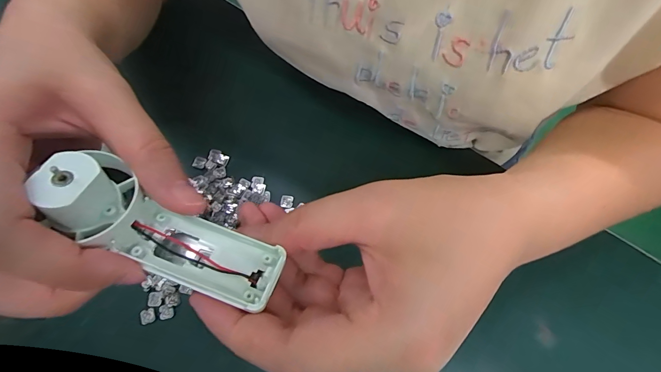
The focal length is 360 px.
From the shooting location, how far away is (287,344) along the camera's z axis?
0.368ft

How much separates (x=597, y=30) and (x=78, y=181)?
0.749 feet

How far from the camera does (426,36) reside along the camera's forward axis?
205 millimetres

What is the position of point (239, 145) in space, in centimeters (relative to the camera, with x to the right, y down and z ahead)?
(-8.2, -3.6, 31.7)

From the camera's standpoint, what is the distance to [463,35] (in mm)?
192

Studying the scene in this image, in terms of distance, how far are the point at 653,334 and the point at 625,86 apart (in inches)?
7.41

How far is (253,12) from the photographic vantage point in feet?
0.817

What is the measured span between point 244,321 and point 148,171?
6.4 centimetres

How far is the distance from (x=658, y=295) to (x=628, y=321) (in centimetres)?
3.1

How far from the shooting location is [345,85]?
276 mm

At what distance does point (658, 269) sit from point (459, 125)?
195 millimetres

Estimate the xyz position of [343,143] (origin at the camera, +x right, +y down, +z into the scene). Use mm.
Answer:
(13, -42, 356)

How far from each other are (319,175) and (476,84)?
0.596 feet

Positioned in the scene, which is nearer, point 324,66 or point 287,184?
point 324,66

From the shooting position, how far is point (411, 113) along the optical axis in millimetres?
266

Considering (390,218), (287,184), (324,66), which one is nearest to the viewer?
(390,218)

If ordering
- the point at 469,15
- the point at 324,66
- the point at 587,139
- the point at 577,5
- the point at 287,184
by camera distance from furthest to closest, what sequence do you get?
1. the point at 287,184
2. the point at 324,66
3. the point at 587,139
4. the point at 469,15
5. the point at 577,5

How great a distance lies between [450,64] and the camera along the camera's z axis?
206 millimetres

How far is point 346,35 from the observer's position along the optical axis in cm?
23.0

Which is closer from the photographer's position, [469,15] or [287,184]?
[469,15]

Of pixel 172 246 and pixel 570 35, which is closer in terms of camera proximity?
pixel 172 246

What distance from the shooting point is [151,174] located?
0.130 meters

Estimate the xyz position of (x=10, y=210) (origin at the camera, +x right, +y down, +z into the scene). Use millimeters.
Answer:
(-98, 8, 109)
